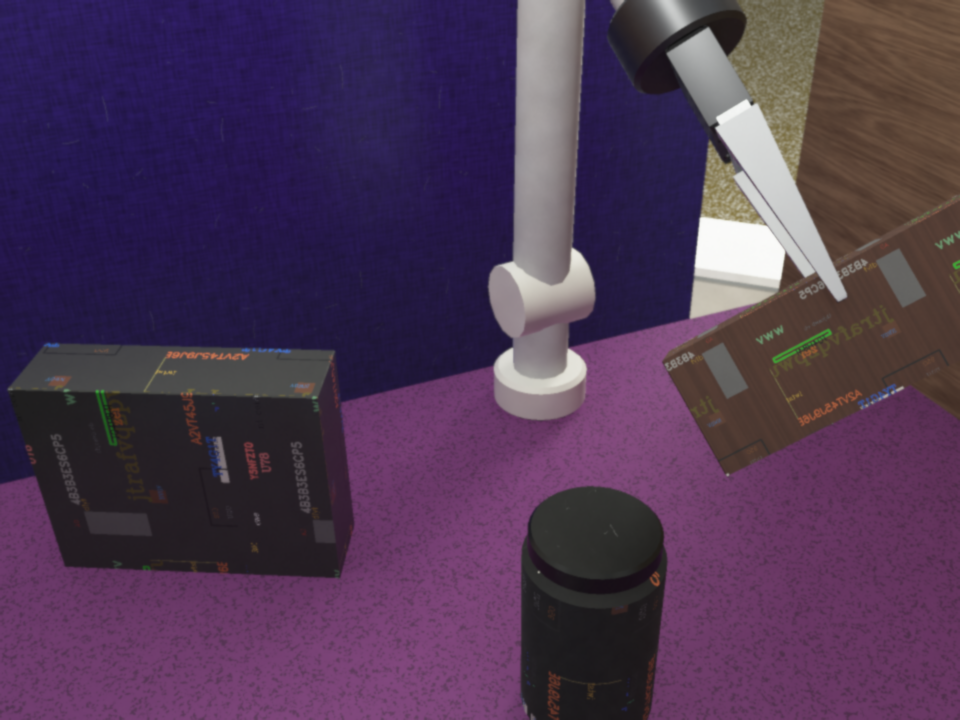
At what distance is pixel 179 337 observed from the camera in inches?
40.74

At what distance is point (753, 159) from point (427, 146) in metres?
0.56

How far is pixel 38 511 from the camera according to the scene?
796mm

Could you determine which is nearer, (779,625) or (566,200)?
(779,625)

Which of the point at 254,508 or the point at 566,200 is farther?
the point at 566,200

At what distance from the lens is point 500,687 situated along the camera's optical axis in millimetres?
644

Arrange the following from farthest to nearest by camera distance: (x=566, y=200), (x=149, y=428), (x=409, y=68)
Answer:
(x=409, y=68) > (x=566, y=200) > (x=149, y=428)

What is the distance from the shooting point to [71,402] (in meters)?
0.66

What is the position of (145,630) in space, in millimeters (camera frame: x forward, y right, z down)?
(690, -228, 184)

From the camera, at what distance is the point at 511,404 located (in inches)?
34.77

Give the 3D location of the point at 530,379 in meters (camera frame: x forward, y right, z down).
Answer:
(0.878, 0.044, 0.017)

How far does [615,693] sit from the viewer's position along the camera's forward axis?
57.3 centimetres

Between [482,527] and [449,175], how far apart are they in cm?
43.5

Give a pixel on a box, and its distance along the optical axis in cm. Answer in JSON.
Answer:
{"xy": [190, 457], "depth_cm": 67.7}

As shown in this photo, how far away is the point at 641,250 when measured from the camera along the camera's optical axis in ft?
3.97

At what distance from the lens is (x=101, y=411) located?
661 mm

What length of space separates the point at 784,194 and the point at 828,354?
0.280 feet

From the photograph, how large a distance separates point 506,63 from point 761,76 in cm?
360.1
